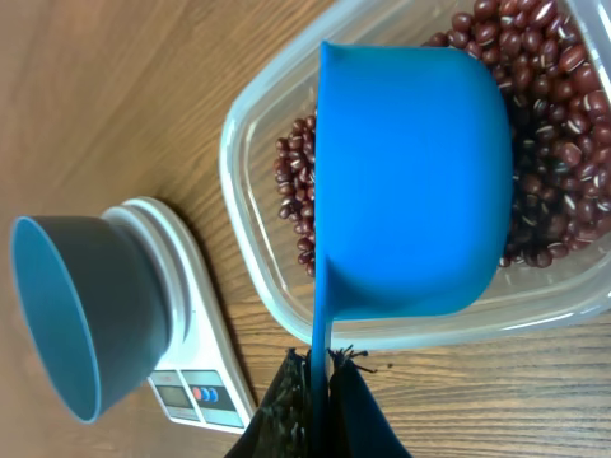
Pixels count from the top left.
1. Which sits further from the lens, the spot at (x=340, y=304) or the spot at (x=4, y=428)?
The spot at (x=4, y=428).
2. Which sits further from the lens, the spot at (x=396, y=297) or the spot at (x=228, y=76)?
The spot at (x=228, y=76).
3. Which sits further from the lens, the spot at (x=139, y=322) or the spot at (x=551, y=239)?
The spot at (x=139, y=322).
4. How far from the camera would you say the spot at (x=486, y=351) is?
20.0 centimetres.
